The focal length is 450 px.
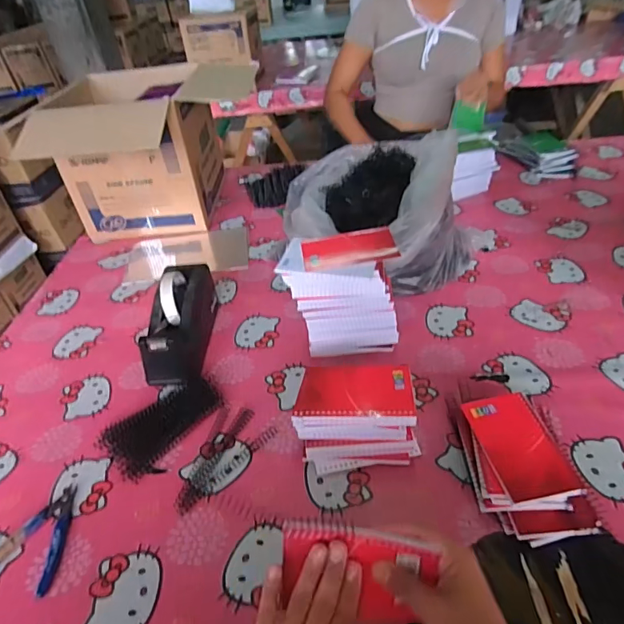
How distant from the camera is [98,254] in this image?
1.038m

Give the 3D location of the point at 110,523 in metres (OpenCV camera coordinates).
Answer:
(-0.236, 0.248, 0.527)

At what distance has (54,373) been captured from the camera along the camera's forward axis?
28.97 inches

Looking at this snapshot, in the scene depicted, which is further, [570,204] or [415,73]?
[415,73]

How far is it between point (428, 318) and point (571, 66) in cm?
198.2

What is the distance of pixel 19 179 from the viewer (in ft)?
7.447

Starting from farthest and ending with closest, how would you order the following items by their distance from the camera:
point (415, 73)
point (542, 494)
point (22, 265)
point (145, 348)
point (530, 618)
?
point (22, 265)
point (415, 73)
point (145, 348)
point (542, 494)
point (530, 618)

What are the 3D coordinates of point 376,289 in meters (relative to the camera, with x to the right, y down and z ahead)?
(0.089, -0.032, 0.623)

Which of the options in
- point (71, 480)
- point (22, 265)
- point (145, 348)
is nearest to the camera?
point (71, 480)

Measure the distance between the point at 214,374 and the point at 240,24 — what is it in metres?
1.907

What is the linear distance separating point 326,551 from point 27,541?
0.373 meters

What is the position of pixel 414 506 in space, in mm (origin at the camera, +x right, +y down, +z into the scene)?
(117, 221, 511)

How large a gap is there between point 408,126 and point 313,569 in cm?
123.1

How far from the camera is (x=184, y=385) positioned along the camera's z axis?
2.164ft

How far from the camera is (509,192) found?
41.93 inches

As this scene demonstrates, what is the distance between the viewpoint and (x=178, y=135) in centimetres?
91.0

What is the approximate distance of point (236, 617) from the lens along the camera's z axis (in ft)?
1.448

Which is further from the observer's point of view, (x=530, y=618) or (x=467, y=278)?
(x=467, y=278)

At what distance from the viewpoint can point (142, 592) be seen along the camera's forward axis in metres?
0.466

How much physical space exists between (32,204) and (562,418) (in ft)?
8.632

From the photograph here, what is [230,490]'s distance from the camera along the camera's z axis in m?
0.546

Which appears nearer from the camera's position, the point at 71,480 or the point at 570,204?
the point at 71,480

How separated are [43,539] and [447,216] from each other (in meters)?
0.758
